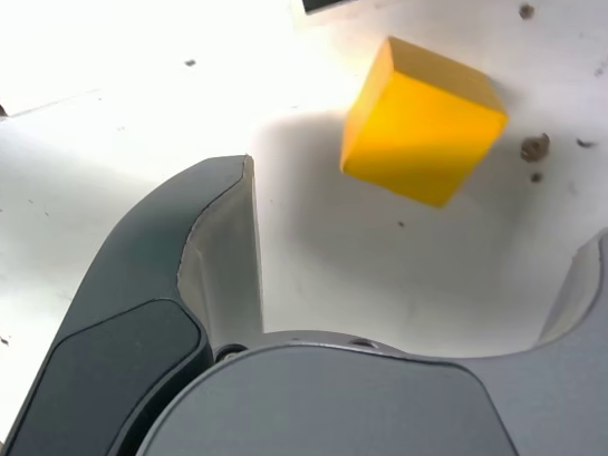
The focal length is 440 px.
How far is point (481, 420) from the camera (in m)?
0.050
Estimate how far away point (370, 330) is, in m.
0.261
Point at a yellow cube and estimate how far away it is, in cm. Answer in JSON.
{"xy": [425, 118], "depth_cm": 13.8}
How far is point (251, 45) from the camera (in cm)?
17.7
